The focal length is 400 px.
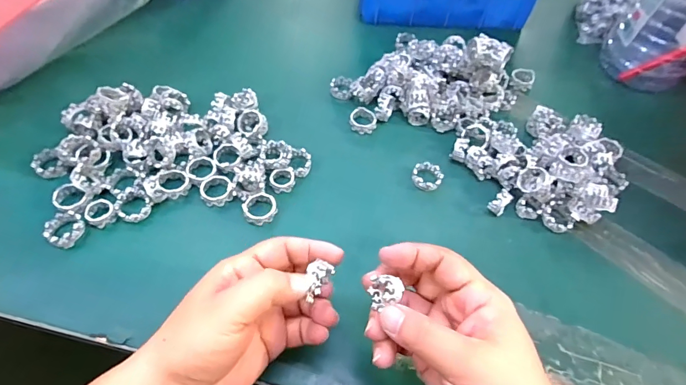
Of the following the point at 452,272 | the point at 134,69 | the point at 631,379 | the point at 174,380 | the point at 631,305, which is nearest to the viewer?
the point at 174,380

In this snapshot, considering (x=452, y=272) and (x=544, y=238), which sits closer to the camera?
(x=452, y=272)

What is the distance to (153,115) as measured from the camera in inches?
15.27

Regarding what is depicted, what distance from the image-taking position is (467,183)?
38.7 cm

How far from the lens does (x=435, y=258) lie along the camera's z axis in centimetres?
24.3

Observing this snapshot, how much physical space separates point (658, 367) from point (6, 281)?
50.4 centimetres

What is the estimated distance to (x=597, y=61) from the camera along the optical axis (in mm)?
511

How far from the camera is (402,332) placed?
225 millimetres

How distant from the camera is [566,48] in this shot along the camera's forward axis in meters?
0.54

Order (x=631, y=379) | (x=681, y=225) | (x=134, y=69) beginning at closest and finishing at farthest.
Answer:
(x=631, y=379), (x=681, y=225), (x=134, y=69)

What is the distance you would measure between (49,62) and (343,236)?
382mm

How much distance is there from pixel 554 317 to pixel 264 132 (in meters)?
0.30

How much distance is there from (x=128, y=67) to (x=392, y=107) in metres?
0.31

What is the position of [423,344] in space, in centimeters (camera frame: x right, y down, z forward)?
(4.3, 8.2, 21.6)

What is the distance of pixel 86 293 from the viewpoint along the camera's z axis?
12.28 inches

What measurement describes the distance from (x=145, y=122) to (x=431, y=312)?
12.27 inches

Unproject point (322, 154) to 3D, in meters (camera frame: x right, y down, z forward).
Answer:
(-0.021, -0.038, 0.399)

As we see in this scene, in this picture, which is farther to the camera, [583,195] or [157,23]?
[157,23]

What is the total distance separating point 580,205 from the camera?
1.171 ft

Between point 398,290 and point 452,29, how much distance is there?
0.43 meters

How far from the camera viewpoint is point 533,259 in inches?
13.69

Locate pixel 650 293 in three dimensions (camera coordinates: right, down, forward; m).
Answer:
(0.254, 0.083, 0.332)

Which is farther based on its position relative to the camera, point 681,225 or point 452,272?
point 681,225
